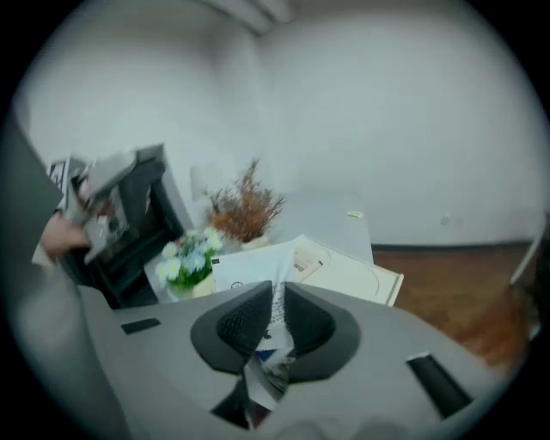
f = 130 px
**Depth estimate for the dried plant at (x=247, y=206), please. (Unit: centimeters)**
Estimated at 32.0 centimeters.

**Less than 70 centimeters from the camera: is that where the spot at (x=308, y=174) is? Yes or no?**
no

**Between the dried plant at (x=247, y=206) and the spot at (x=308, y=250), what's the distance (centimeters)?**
roughly 18.1 centimeters

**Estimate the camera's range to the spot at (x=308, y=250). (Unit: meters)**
Roughly 0.289 meters from the viewpoint.

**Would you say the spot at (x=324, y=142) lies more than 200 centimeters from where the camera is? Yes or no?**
no

